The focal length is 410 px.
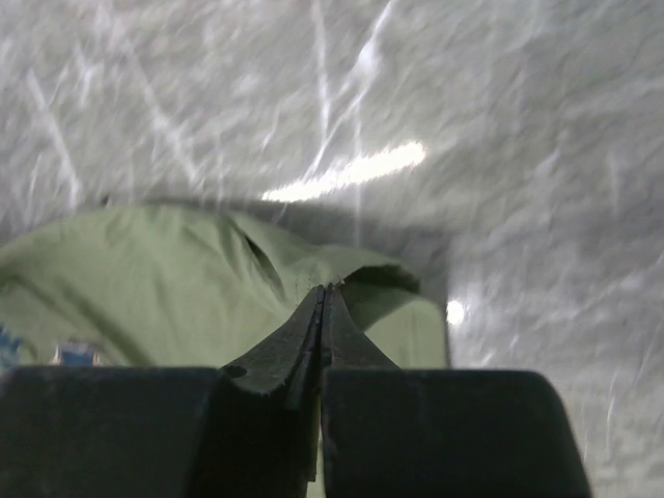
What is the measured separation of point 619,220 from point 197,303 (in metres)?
0.264

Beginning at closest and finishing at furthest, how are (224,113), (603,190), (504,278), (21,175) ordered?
1. (603,190)
2. (504,278)
3. (224,113)
4. (21,175)

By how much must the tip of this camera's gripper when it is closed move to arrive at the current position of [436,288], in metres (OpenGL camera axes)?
(0.058, -0.005, -0.075)

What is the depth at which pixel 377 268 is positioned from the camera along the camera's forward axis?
0.215m

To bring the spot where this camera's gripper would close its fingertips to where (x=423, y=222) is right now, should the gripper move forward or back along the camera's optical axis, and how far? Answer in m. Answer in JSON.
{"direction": "forward", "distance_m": 0.070}

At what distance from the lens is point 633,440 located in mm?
199

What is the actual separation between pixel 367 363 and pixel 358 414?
0.050m

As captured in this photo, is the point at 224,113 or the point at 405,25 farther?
the point at 224,113

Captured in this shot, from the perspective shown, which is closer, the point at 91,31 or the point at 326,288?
the point at 326,288

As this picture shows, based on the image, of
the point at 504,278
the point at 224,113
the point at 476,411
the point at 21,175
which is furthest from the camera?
the point at 21,175

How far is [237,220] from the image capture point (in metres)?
0.264

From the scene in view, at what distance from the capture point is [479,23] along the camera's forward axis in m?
0.188

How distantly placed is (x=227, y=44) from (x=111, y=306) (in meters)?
0.232

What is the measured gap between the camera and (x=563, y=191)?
189 mm

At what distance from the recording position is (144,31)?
0.268 m

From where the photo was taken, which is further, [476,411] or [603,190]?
[603,190]

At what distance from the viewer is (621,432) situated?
20.0 centimetres

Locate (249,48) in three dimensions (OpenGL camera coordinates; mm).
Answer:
(-54, 118, -240)

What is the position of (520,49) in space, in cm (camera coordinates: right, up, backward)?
(8.2, 9.0, -18.4)

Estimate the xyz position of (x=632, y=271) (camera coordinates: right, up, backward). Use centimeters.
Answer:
(13.3, -1.1, -18.4)

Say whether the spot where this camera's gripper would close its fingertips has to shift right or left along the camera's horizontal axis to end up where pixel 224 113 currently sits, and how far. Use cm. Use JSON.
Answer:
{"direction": "left", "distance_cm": 6.8}

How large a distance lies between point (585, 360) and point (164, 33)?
0.312 m

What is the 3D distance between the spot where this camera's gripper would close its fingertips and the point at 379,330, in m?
0.094

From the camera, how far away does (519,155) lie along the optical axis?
193 millimetres

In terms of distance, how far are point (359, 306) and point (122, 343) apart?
9.36 inches

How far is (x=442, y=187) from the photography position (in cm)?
21.1

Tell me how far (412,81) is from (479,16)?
4.1 cm
